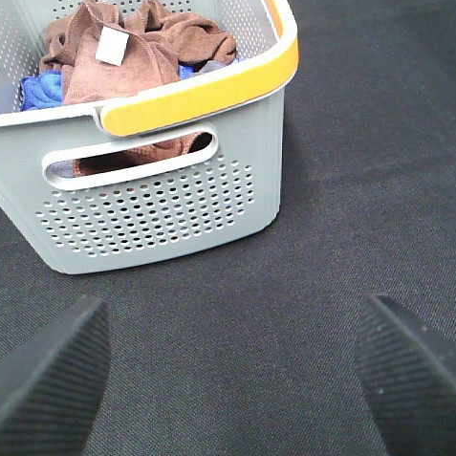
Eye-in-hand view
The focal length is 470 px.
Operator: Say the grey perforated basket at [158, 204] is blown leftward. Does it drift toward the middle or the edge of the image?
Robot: the edge
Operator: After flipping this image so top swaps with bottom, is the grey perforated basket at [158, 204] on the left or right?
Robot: left
